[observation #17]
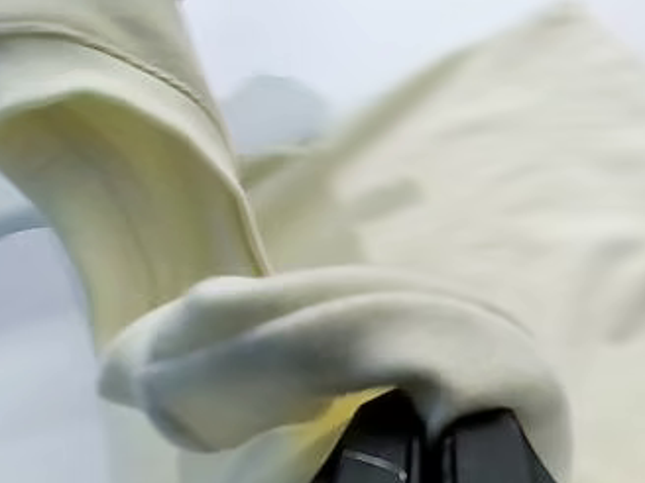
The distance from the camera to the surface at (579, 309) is 19.8 cm.
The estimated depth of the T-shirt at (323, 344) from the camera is 8.2 cm.
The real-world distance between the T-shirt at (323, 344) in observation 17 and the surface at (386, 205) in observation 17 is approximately 19.3 cm.
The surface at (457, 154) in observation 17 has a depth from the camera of 28.0 cm.
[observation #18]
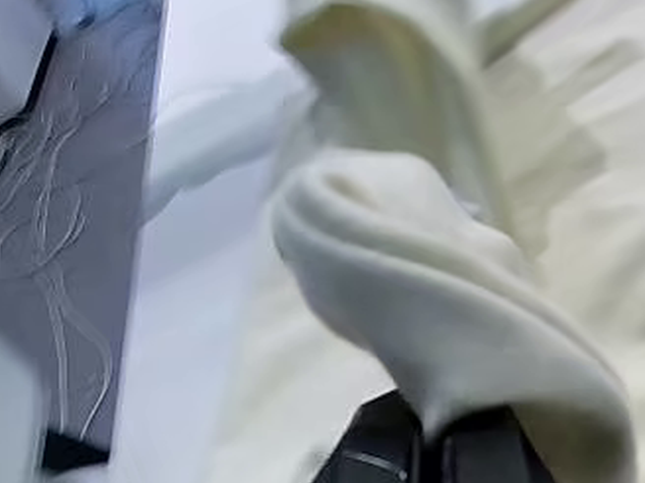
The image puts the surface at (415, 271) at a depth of 8.0 cm.
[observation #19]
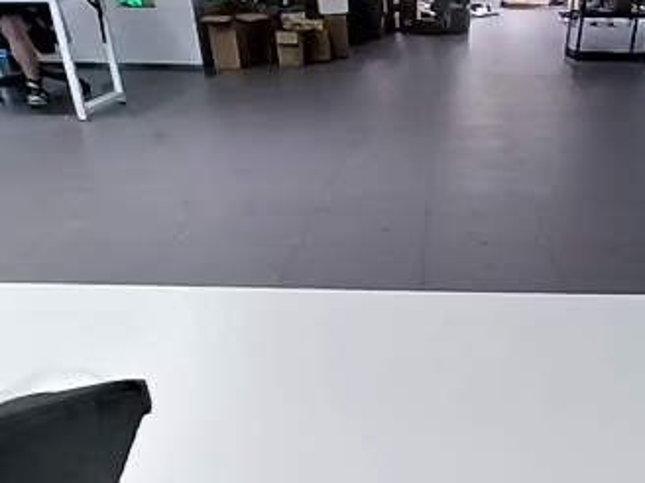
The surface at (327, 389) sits 35.7 cm from the camera.
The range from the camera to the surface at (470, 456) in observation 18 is 6.6 cm.
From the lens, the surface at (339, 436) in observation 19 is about 31.7 cm away.
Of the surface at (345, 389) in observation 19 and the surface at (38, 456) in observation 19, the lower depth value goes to the surface at (38, 456) in observation 19.
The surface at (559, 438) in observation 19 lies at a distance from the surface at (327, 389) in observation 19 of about 14.0 cm.
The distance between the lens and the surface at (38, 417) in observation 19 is 7.8 cm.
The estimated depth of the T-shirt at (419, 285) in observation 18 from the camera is 7.9 cm.
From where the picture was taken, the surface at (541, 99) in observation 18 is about 25.7 cm away.
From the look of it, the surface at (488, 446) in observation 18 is 6.7 cm from the camera.
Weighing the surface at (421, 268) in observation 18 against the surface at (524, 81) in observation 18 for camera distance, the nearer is the surface at (421, 268) in observation 18.
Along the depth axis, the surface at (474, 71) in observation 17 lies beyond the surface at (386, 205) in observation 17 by 4.9 cm.
